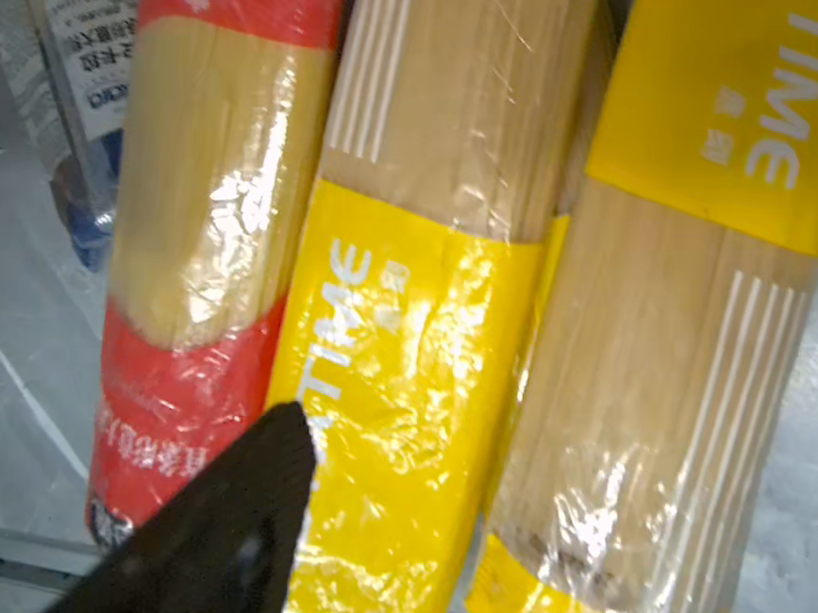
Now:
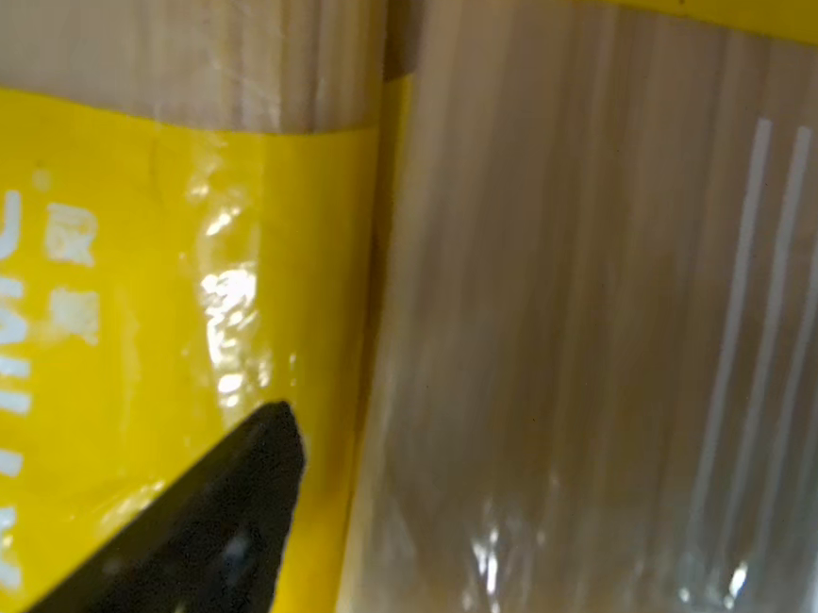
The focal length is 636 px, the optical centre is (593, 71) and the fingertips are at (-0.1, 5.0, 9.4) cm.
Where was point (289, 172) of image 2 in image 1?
[508, 262]
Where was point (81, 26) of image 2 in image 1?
[422, 178]
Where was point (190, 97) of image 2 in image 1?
[470, 220]
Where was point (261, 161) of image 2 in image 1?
[497, 255]
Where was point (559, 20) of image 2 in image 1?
[649, 213]
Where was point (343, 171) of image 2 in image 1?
[530, 263]
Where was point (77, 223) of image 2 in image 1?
[399, 271]
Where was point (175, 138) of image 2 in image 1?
[458, 238]
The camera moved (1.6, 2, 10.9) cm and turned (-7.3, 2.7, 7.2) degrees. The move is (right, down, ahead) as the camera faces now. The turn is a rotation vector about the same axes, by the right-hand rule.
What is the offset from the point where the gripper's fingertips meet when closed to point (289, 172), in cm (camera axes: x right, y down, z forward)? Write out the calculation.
In image 1: (508, 262)
Lens distortion: small
Without the rotation = (508, 262) rotated by (7.3, -2.7, -7.2) degrees = (499, 188)
Parallax in x = 499 - 289 = 210 px
Pixels from centre = 499 - 593 = -94 px
Depth = (focal length * move right - pixels from centre * move ahead) / parallax = (636 * 1.6 - (-94) * 10.9) / 210 = (1017.6 - (-1024.6)) / 210 = 2042.2 / 210 = 9.7 cm
Right of the camera = (x - centre x) * depth / focal length = (289 - 593) * 9.7 / 636 = -4.6 cm
Down from the camera = (y - centre y) * depth / focal length = (172 - 71) * 9.7 / 636 = 1.5 cm
Offset = (right, down, depth) - fingertips = (-4.6, 1.5, 9.7) - (-0.1, 5.0, 9.4) = (-4.5, -3.5, 0.3) cm
Between the fingers? no
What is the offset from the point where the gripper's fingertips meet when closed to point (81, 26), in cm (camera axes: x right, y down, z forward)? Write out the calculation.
In image 1: (422, 178)
Lens distortion: small
Without the rotation = (422, 178) rotated by (7.3, -2.7, -7.2) degrees = (402, 119)
Parallax in x = 402 - 81 = 321 px
Pixels from centre = 402 - 593 = -191 px
Depth = (focal length * move right - pixels from centre * move ahead) / parallax = (636 * 1.6 - (-191) * 10.9) / 321 = (1017.6 - (-2081.9)) / 321 = 3099.5 / 321 = 9.7 cm
Right of the camera = (x - centre x) * depth / focal length = (81 - 593) * 9.7 / 636 = -7.8 cm
Down from the camera = (y - centre y) * depth / focal length = (26 - 71) * 9.7 / 636 = -0.7 cm
Offset = (right, down, depth) - fingertips = (-7.8, -0.7, 9.7) - (-0.1, 5.0, 9.4) = (-7.7, -5.7, 0.3) cm
Between the fingers? no
